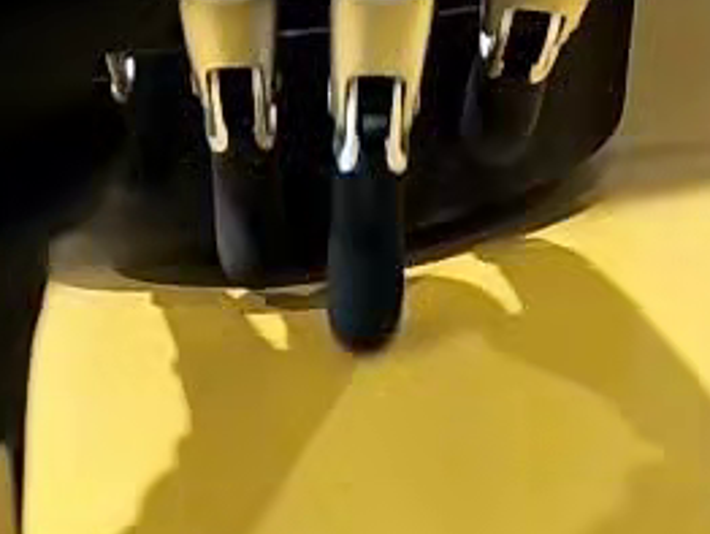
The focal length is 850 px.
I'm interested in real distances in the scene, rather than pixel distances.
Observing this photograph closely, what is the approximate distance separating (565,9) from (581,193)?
0.203ft

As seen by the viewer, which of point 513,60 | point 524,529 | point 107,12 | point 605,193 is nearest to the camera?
point 107,12

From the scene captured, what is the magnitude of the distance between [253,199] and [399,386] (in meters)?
0.043

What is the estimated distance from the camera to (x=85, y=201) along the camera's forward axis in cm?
5.8

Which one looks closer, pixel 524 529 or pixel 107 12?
pixel 107 12

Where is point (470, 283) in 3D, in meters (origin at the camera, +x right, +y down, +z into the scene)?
(0.022, 0.003, 0.162)

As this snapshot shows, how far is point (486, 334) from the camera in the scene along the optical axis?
0.149 meters

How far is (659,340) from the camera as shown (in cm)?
14.3

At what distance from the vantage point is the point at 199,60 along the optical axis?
0.417 ft

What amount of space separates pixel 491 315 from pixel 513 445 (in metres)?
0.032

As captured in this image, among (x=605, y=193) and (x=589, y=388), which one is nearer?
(x=589, y=388)

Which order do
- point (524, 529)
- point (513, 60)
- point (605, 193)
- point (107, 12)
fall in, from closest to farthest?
1. point (107, 12)
2. point (524, 529)
3. point (513, 60)
4. point (605, 193)

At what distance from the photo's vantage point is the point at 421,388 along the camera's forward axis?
0.139 meters

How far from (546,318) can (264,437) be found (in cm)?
5.4

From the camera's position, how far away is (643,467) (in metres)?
0.121

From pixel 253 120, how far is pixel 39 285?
0.089m

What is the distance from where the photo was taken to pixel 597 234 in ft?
0.566

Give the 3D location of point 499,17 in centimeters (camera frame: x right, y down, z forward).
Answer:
(2.2, -3.8, 13.6)

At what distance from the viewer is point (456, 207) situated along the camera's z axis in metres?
0.169

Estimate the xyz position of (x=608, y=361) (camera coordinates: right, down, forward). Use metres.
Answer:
(0.041, 0.015, 0.140)

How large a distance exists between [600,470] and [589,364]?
2.3 cm

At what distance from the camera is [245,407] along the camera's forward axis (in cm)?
14.0
